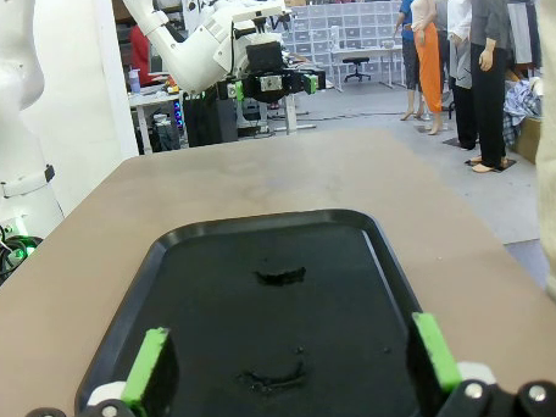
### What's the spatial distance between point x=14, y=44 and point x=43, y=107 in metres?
1.19

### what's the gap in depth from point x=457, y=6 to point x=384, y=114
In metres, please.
1.45

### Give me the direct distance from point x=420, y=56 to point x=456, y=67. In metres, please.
0.64

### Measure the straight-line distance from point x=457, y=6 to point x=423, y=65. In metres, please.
0.84

